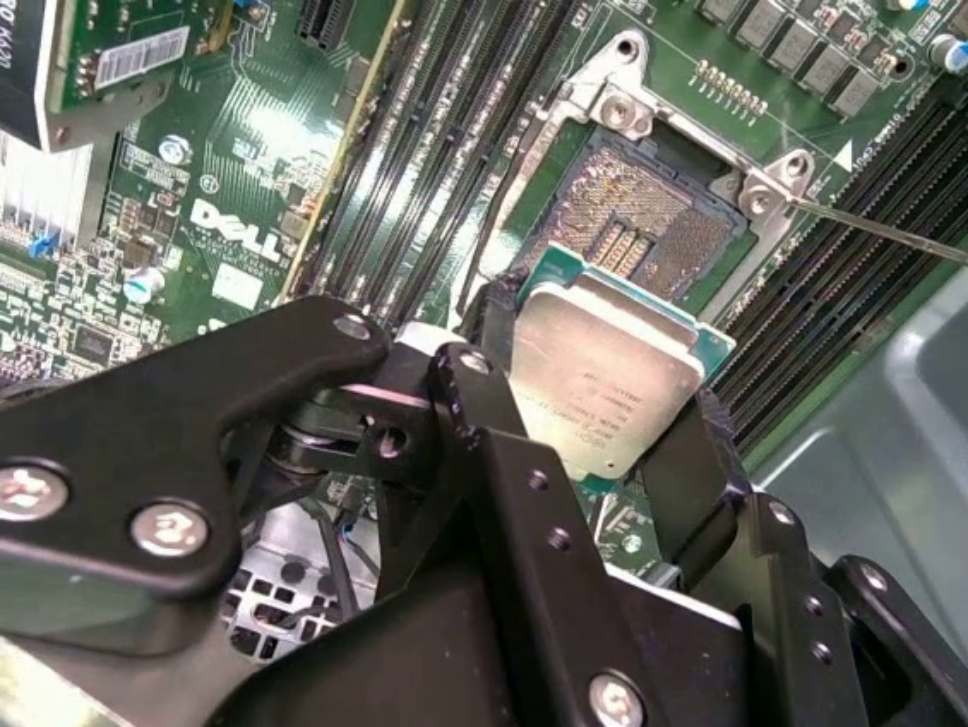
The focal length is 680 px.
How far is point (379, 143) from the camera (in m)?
0.18
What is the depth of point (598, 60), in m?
0.17
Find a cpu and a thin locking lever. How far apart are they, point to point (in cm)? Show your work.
Cpu: at (591, 369), depth ≈ 14.8 cm
Thin locking lever: at (900, 237), depth ≈ 14.6 cm
Offset in the image plane ≈ 7.3 cm
Depth offset = 14.8 − 14.6 = 0.2 cm
Distance = √(offset in the image plane² + depth offset²) = √(7.3² + 0.2²) = 7.3 cm
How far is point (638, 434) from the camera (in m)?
0.16
